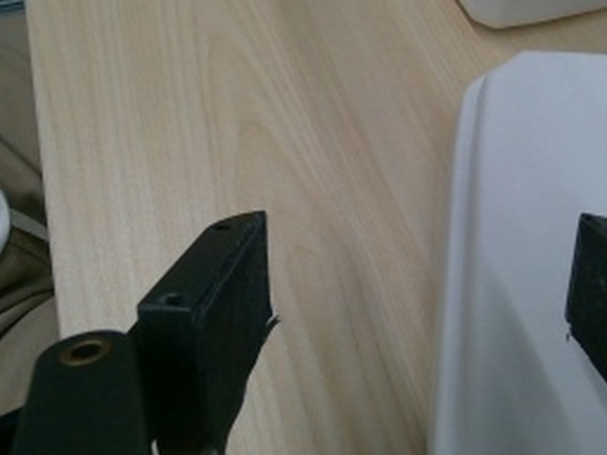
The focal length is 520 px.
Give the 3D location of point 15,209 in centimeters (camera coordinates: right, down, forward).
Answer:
(-15.0, -1.0, 29.1)

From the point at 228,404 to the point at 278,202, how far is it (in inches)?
3.89

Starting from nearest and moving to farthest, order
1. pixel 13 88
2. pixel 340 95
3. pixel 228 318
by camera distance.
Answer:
pixel 228 318 < pixel 340 95 < pixel 13 88

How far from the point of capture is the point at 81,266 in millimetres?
171

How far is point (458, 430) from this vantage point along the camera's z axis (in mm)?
117

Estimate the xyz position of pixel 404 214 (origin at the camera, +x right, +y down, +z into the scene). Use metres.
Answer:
(0.033, -0.004, 0.165)

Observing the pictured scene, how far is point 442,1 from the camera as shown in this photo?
0.665 ft

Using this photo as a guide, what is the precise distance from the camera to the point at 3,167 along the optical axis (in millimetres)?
296

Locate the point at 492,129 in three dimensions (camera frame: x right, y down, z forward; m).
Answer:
(0.055, -0.029, 0.144)

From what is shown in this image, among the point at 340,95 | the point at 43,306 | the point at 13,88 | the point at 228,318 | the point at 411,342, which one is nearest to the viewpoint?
the point at 228,318

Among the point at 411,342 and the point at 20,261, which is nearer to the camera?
the point at 411,342

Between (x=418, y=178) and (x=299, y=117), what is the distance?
49 mm

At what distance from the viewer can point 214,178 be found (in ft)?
0.59

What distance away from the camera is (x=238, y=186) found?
6.96 inches

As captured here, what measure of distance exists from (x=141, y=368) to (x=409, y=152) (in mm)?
126

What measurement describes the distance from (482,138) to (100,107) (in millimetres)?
137

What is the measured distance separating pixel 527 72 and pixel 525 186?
0.04 meters

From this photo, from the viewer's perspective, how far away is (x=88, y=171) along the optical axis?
185 mm

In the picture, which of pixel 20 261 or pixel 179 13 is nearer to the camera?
pixel 179 13

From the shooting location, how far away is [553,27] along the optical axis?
0.626 ft

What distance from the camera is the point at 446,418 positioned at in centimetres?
12.2

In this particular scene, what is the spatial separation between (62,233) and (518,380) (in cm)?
14.4

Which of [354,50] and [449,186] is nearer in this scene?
[449,186]
